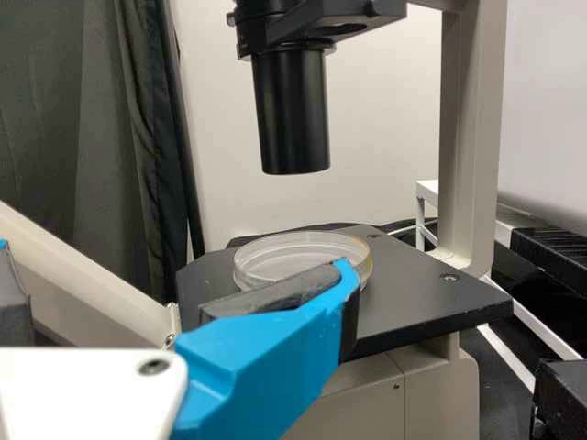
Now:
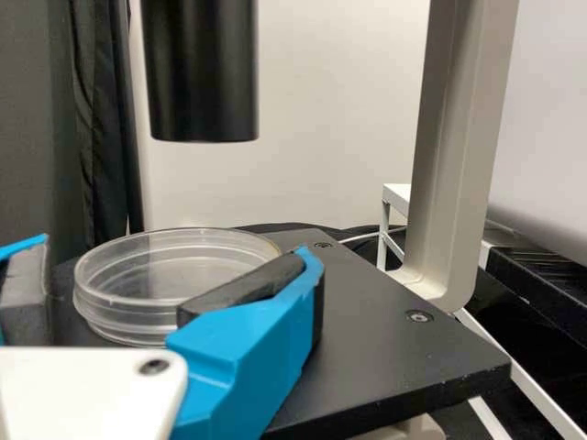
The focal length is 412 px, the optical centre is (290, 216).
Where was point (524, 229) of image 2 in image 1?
[536, 211]
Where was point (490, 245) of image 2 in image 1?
[512, 227]
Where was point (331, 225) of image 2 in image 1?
[370, 222]
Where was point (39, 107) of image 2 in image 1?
[108, 140]
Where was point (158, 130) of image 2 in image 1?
[268, 168]
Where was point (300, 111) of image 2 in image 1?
[333, 121]
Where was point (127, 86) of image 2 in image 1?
[182, 115]
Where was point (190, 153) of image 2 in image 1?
[238, 168]
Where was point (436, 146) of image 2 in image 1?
[453, 155]
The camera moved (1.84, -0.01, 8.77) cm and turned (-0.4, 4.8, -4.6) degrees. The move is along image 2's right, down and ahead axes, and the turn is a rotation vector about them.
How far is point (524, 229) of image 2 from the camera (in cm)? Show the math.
In image 1: (536, 211)
Lens distortion: small
With the camera's turn undone = (536, 211) rotated by (0.4, -4.8, 4.6) degrees = (491, 226)
Parallax in x = 491 - 524 = -33 px
Pixels from centre = 491 - 290 = 201 px
Depth = (focal length * move right - pixels from centre * move ahead) / parallax = (412 * 1.84 - 201 * 8.77) / (-33) = (758.08 - 1762.77) / (-33) = -1004.69 / (-33) = 30.4 cm
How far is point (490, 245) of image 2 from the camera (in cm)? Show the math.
In image 1: (512, 227)
Lens distortion: small
With the camera's turn undone = (512, 227) rotated by (0.4, -4.8, 4.6) degrees = (468, 239)
Parallax in x = 468 - 490 = -22 px
Pixels from centre = 468 - 290 = 178 px
Depth = (focal length * move right - pixels from centre * move ahead) / parallax = (412 * 1.84 - 178 * 8.77) / (-22) = (758.08 - 1561.06) / (-22) = -802.98 / (-22) = 36.5 cm
